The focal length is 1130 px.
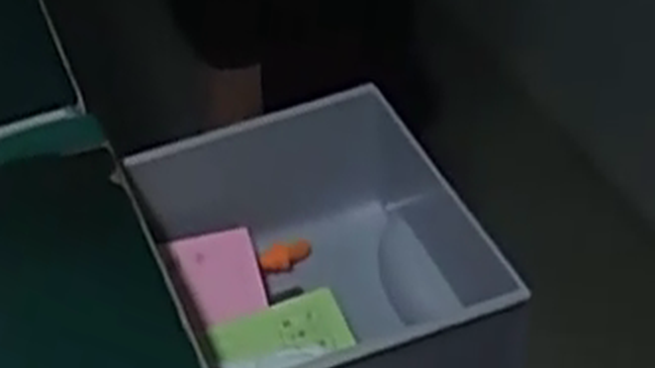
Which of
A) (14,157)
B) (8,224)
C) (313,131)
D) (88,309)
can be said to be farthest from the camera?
(313,131)

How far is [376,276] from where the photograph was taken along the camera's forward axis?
537mm

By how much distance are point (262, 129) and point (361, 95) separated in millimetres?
46

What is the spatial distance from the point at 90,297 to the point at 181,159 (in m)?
0.124

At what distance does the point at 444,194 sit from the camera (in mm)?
512

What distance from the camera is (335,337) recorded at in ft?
1.534

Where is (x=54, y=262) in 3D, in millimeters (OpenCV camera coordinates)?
(-96, 28, 395)

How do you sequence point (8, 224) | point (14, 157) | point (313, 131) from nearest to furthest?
point (8, 224) → point (14, 157) → point (313, 131)

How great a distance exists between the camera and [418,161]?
1.724 feet

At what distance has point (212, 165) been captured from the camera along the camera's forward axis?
1.638ft

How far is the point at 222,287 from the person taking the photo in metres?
0.517

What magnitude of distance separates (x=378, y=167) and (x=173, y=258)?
0.339 feet

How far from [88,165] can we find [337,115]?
11.6 cm

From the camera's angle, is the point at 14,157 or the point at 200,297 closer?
the point at 14,157

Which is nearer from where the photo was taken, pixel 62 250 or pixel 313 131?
pixel 62 250

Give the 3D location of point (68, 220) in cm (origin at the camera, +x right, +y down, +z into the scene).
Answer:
(-9.6, 1.4, 41.5)

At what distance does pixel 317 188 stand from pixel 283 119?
42 mm

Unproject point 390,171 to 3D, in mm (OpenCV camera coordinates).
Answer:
(29, -6, 530)

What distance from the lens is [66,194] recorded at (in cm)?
43.3

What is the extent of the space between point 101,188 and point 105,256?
1.75 inches

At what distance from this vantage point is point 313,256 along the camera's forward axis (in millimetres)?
529

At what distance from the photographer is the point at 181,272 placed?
1.671 ft
